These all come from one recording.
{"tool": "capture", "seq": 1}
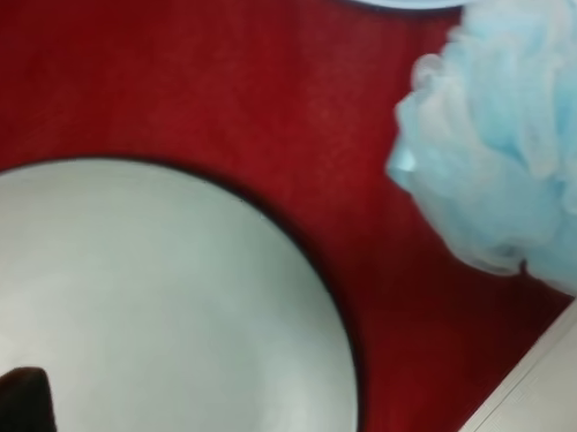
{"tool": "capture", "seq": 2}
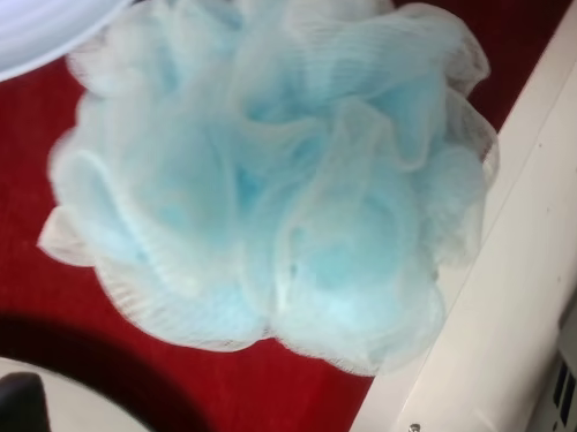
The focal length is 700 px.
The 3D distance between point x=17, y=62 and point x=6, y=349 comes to 12.1 cm.
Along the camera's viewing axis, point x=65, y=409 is 30.0 cm out.
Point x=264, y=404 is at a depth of 31.9 cm.
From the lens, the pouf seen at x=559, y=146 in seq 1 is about 26.7 cm away.
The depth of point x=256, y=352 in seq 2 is 31.4 cm.
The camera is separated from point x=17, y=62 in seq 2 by 27.2 cm.
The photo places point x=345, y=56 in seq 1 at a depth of 34.2 cm.
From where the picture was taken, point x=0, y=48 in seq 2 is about 27.4 cm away.
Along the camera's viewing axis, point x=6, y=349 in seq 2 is 30.5 cm out.
